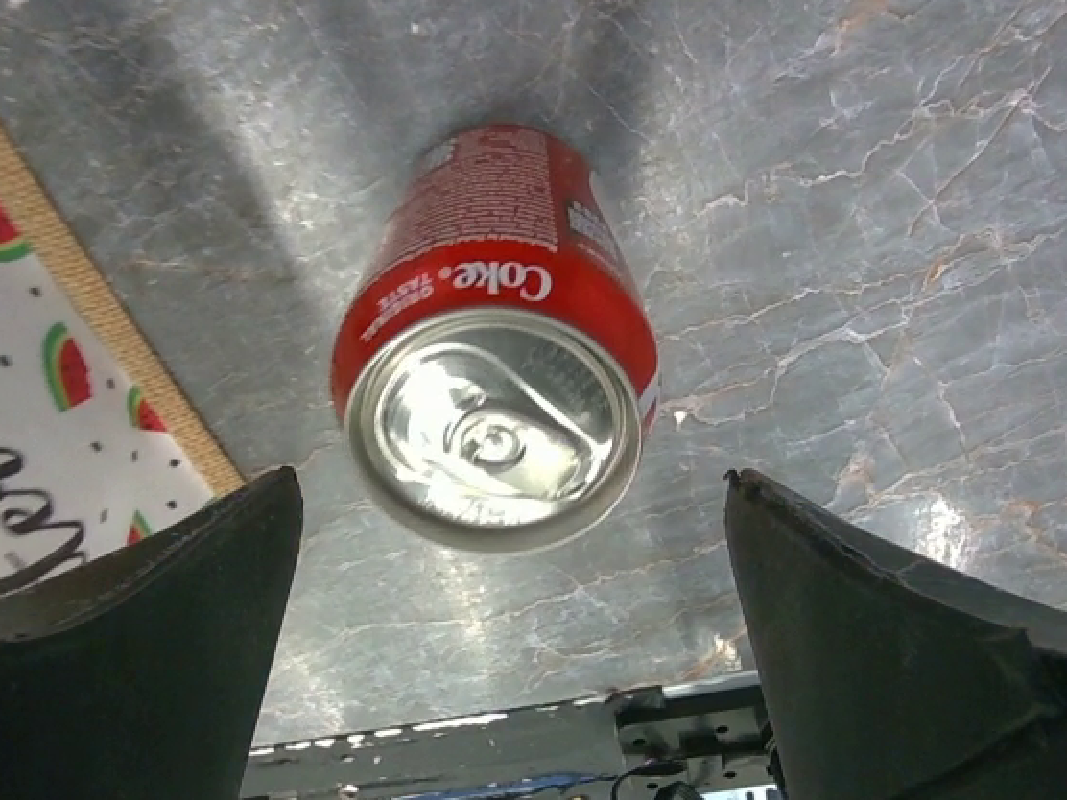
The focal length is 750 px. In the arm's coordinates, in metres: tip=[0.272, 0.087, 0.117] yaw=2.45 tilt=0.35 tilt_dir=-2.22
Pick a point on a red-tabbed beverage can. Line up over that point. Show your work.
Red-tabbed beverage can: at (496, 375)
Going straight down, the gripper lands at: (510, 495)
Error right in the image ≈ -0.003 m
Error up in the image ≈ 0.032 m
Image right, in the arm's axes = (cos(yaw), sin(yaw)) = (cos(2.45), sin(2.45)) = (-0.770, 0.638)
Image up, in the arm's axes = (-sin(yaw), cos(yaw)) = (-0.638, -0.770)
Move = error right * image right + error up * image up = -0.003 * (-0.770, 0.638) + 0.032 * (-0.638, -0.770) = (-0.018, -0.027) m
Target = tip + move = (0.272, 0.087) + (-0.018, -0.027) = (0.254, 0.060) m
Distance to move = sqrt((-0.018)^2 + (-0.027)^2) = 0.032 m
Lined up already (within 0.02 m)? 0.032 >= 0.02, so no
